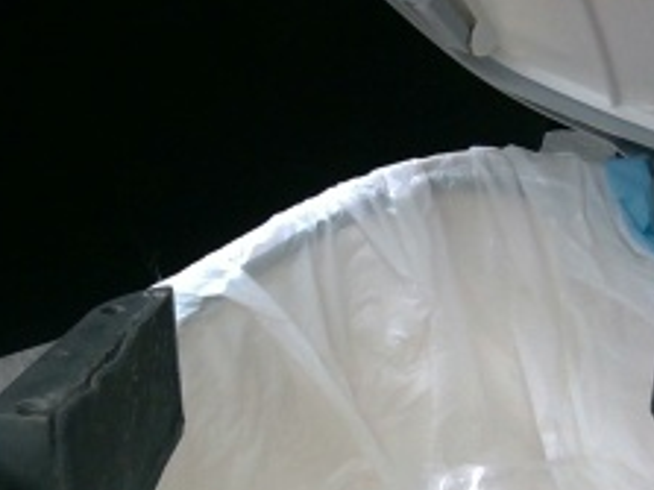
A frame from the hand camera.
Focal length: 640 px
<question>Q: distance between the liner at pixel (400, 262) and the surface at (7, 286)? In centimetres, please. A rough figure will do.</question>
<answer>114</answer>
